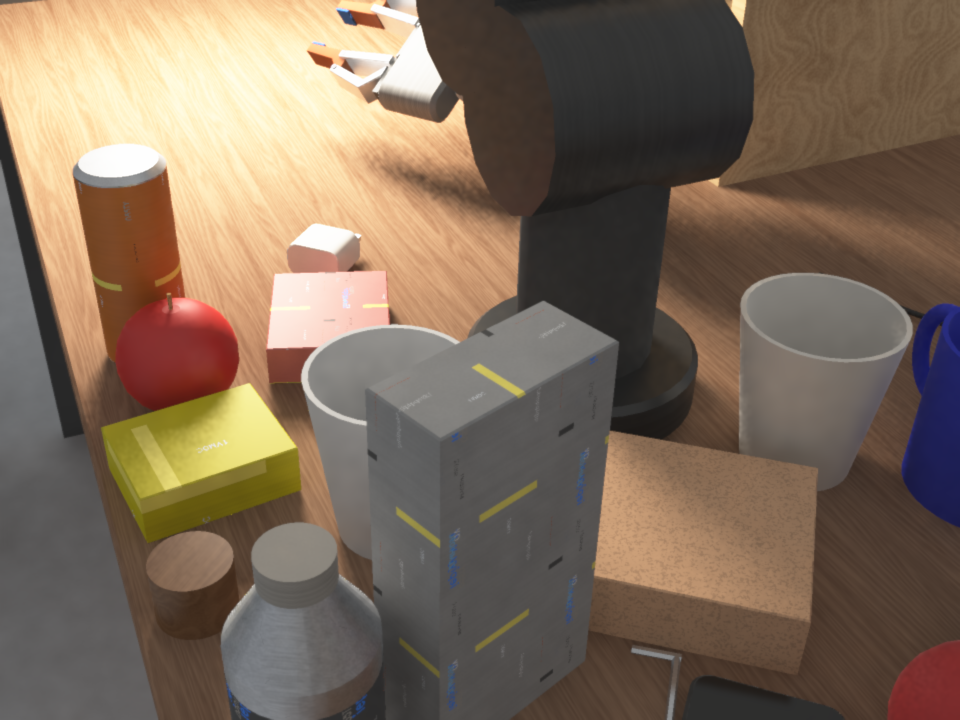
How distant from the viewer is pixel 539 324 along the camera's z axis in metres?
0.451

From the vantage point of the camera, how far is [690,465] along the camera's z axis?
60.8 cm

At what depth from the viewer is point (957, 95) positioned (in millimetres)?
1045

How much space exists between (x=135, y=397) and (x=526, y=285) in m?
0.236

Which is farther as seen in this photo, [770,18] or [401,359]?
[770,18]

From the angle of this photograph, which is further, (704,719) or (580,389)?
(704,719)

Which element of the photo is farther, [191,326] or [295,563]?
[191,326]

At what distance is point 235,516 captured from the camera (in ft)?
2.042

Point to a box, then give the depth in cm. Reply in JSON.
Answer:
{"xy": [201, 461], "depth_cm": 61.2}

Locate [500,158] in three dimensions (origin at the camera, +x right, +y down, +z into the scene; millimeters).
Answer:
(11, -107, 614)

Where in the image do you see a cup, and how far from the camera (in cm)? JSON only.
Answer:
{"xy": [813, 389], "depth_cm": 59.9}

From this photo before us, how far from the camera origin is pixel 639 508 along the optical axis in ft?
1.902

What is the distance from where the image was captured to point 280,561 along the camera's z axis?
404mm

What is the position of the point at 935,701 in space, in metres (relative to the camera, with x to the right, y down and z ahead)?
(0.181, 0.136, 0.461)

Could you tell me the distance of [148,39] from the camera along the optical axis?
48.75 inches

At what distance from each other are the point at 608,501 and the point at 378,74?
498 millimetres

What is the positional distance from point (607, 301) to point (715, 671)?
0.208 m

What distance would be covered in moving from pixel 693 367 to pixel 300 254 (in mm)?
297

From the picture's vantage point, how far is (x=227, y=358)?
0.675 m
